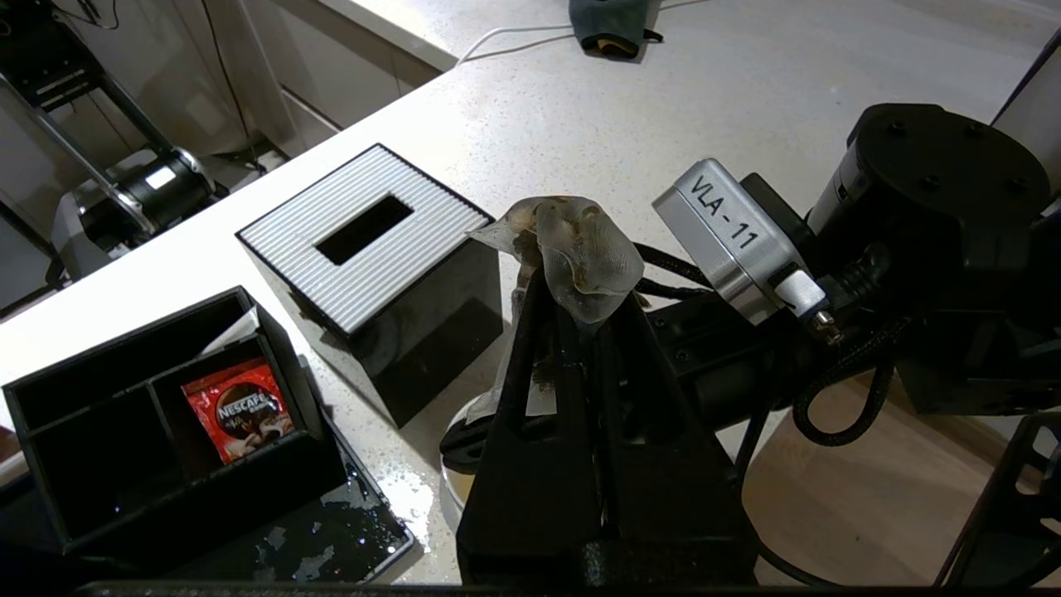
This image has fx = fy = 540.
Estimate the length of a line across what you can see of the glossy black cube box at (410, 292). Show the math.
True size ≈ 19.3 cm
Edges: (312, 185), (472, 360)
Apparent size = sqrt((472 - 312)^2 + (360 - 185)^2) = 237 px
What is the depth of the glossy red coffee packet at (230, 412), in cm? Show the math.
True size ≈ 6.1 cm
Edges: (203, 425), (279, 391)
Apparent size = sqrt((279 - 203)^2 + (425 - 391)^2) = 83 px
Distance from the camera = focal length * true size / apparent size = 540 * 6.1 / 83 = 39.7 cm
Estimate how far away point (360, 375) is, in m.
0.39
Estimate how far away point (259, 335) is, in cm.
38.8
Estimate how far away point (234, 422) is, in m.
0.40
